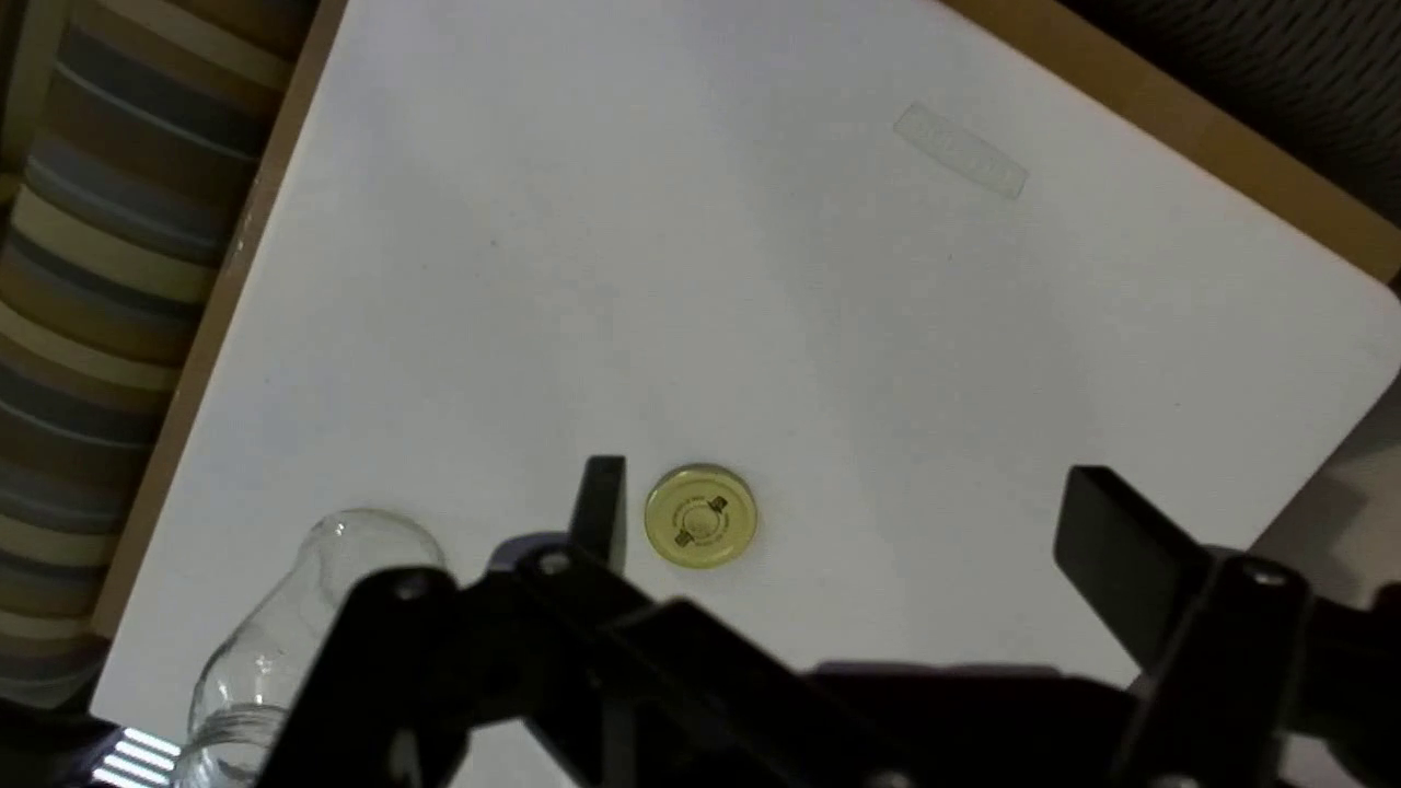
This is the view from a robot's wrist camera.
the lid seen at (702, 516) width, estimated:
0.066 metres
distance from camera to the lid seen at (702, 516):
0.463 metres
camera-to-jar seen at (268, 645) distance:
0.339 metres
